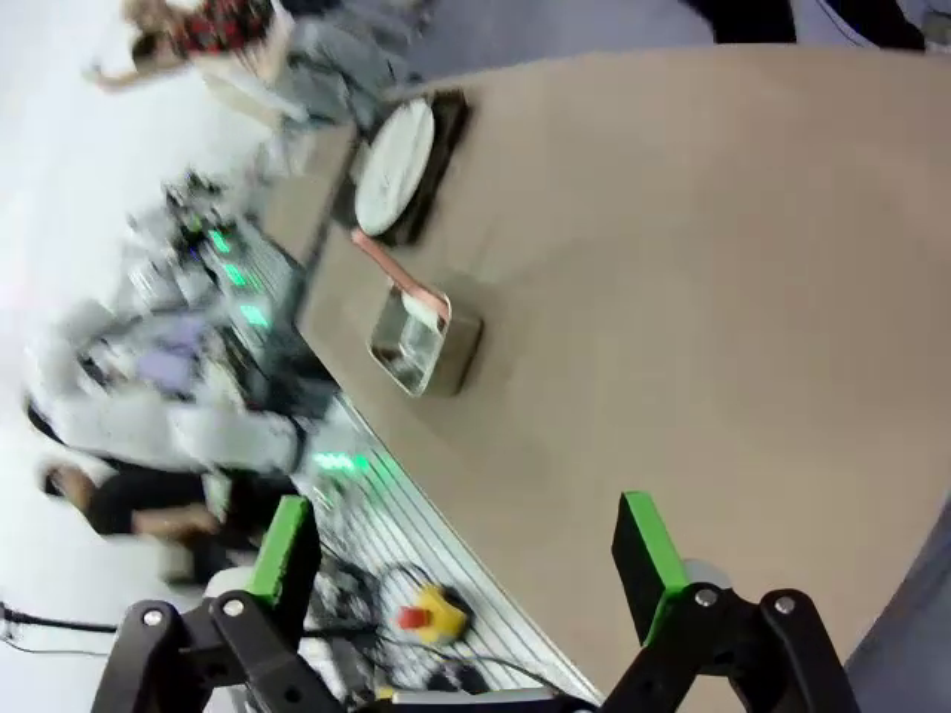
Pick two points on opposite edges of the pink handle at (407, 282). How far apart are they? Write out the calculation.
Real size ≈ 15.0 cm
Edge pixels: (351, 234), (447, 316)
Size in the image = √((447 − 351)² + (316 − 234)²) = 126 px
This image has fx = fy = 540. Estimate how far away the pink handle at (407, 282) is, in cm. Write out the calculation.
Distance = focal length × real size / size in the image = 540 × 15.0 / 126 = 64.3 cm
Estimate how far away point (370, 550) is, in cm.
103.8
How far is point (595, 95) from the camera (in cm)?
56.5
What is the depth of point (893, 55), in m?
0.285
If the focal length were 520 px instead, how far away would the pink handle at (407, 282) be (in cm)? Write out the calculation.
Distance = focal length × real size / size in the image = 520 × 15.0 / 126 = 61.9 cm
